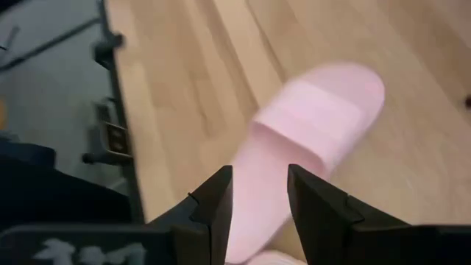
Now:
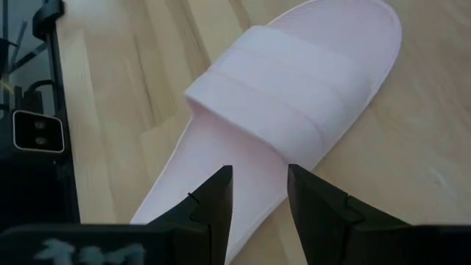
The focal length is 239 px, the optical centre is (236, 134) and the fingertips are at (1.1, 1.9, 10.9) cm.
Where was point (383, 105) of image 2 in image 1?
[374, 134]
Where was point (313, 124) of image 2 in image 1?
[334, 142]
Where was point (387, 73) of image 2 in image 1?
[378, 115]
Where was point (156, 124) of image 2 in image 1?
[210, 137]
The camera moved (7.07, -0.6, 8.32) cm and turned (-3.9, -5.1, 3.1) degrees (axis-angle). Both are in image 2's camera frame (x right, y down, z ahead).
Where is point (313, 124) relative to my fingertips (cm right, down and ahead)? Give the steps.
Match in image 1: (334, 142)
Lens distortion: small
Corrected for the turn = (334, 142) rotated by (3.9, 5.1, -3.1) degrees = (360, 120)
Shift in x = 360 − 313 = 47 px
Pixels from centre = 360 − 236 = 124 px
Depth = (focal length × move right − pixels from centre × move ahead) / shift = (239 × 7.07 − 124 × 8.32) / 47 = (1689.73 − 1031.68) / 47 = 658.05 / 47 = 14.0 cm
Right of the camera = (x − centre x) × depth / focal length = (313 − 236) × 14.0 / 239 = 4.5 cm
Down from the camera = (y − centre y) × depth / focal length = (124 − 134) × 14.0 / 239 = -0.6 cm
From the fingertips = (right, down, depth) − fingertips = (4.5, -0.6, 14.0) − (1.1, 1.9, 10.9) = (3.4, -2.5, 3.1) cm
If I closed now, would that point be between the fingertips? no
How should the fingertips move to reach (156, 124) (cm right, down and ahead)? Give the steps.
Match in image 1: (210, 137)
Lens distortion: small
Corrected for the turn = (210, 137) rotated by (3.9, 5.1, -3.1) degrees = (231, 122)
Shift in x = 231 − 156 = 75 px
Pixels from centre = 231 − 236 = -5 px
Depth = (focal length × move right − pixels from centre × move ahead) / shift = (239 × 7.07 − (-5) × 8.32) / 75 = (1689.73 − (-41.6)) / 75 = 1731.33 / 75 = 23.1 cm
Right of the camera = (x − centre x) × depth / focal length = (156 − 236) × 23.1 / 239 = -7.7 cm
Down from the camera = (y − centre y) × depth / focal length = (124 − 134) × 23.1 / 239 = -1.0 cm
From the fingertips = (right, down, depth) − fingertips = (-7.7, -1.0, 23.1) − (1.1, 1.9, 10.9) = (-8.8, -2.9, 12.2) cm
If I closed now, would that point be between the fingertips? no
